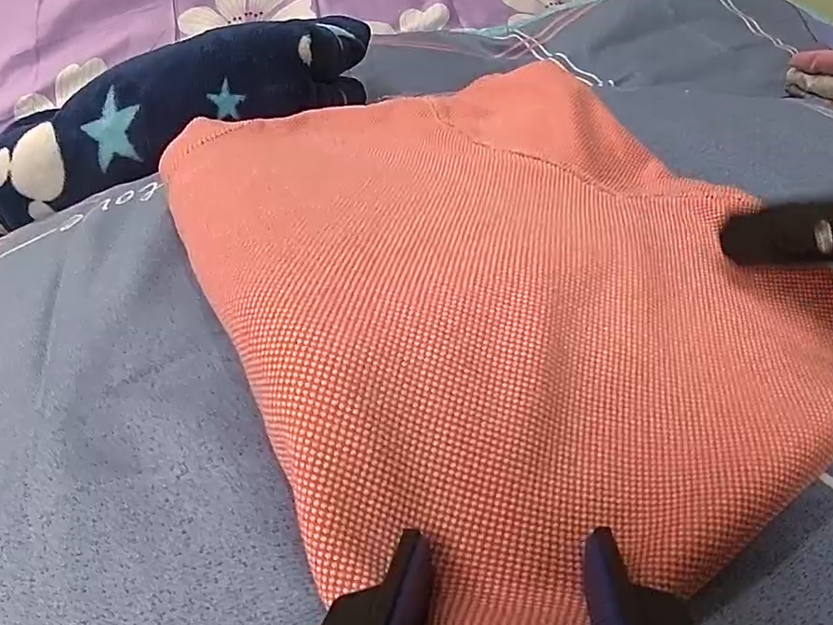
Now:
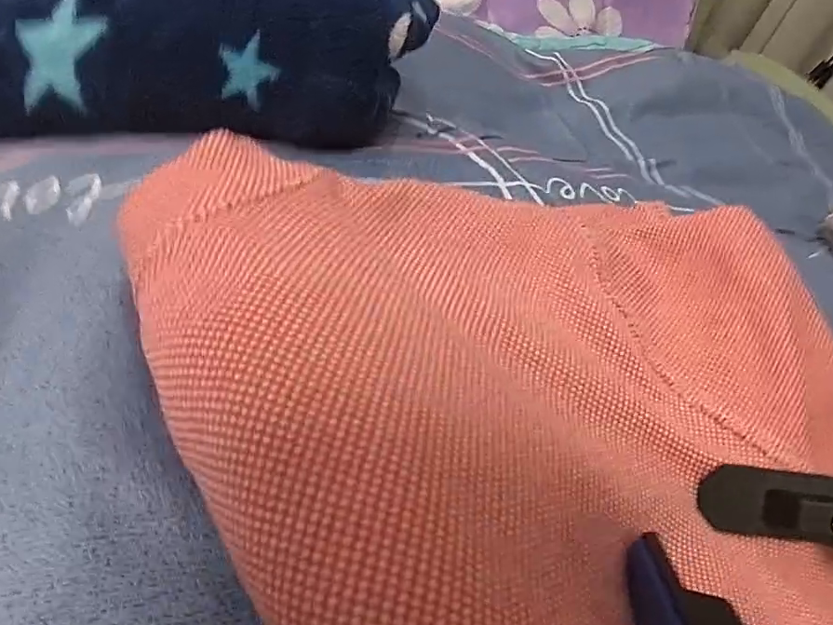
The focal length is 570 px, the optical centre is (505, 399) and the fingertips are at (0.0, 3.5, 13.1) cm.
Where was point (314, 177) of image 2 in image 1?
[250, 123]
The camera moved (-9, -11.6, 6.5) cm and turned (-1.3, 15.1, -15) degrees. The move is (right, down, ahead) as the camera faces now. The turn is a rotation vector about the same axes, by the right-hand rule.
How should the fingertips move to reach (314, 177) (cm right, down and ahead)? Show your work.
In image 1: (250, 123)
Lens distortion: too large to triangulate
Depth: about 12.4 cm
Right of the camera: about -4.6 cm
Down from the camera: about -5.3 cm
From the fingertips = (right, down, depth) - fingertips = (-4.6, -5.3, 12.4) - (0.0, 3.5, 13.1) = (-4.6, -8.8, -0.7) cm
Would closing now pinch that exact spot? no
